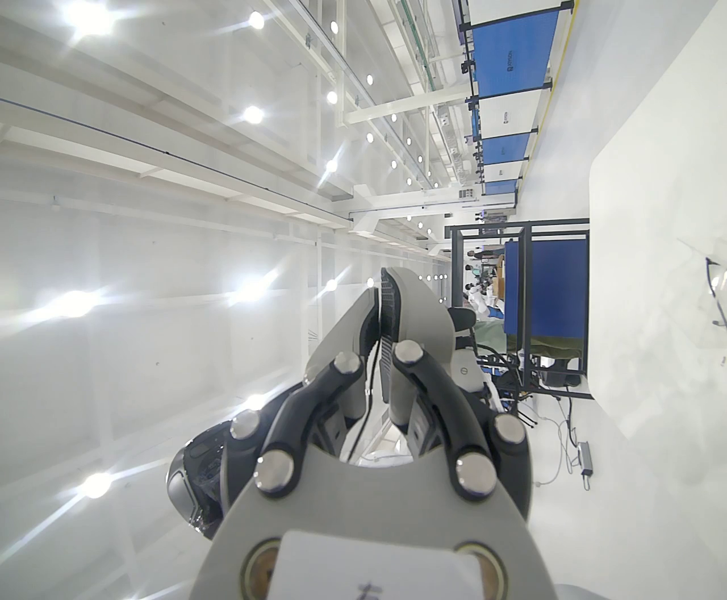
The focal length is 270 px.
Is the distance from the camera to the surface at x=643, y=88 smaller than the distance from the camera to the surface at x=233, y=38?
Yes.
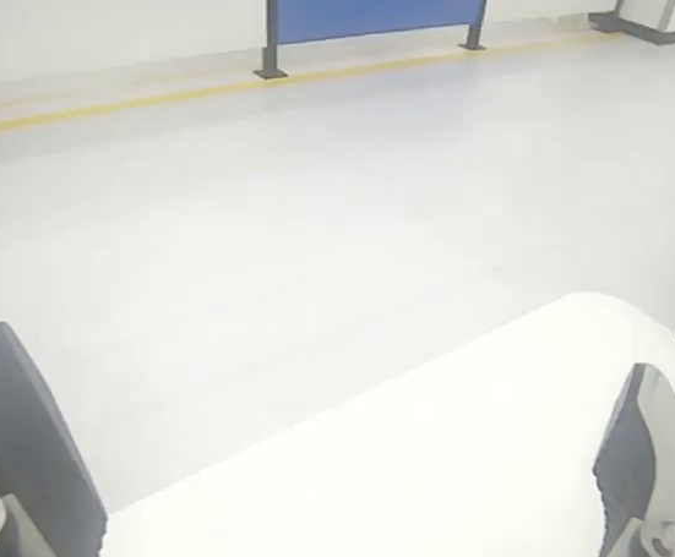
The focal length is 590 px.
Is the distance from the camera to the surface at x=120, y=130 smaller than the distance from the camera to the surface at x=464, y=108?
Yes.
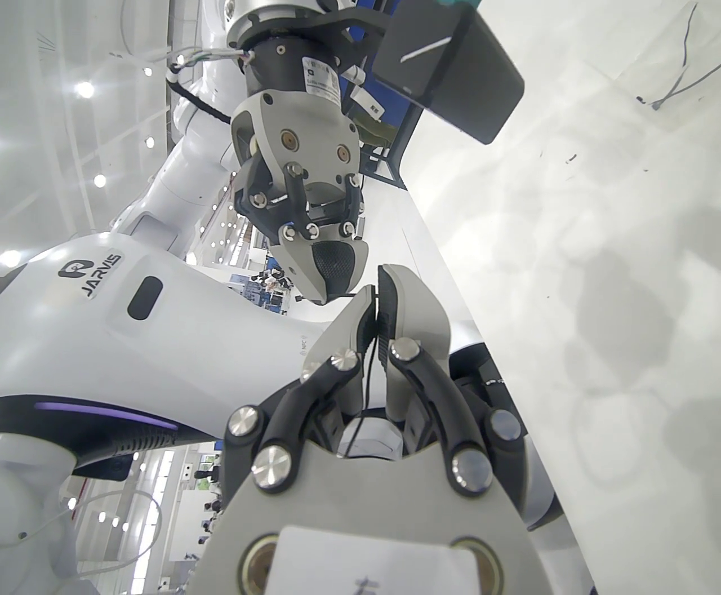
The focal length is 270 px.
Is the distance from the camera to the surface at x=223, y=240 smaller than the distance from the camera to the surface at x=528, y=101?
No.
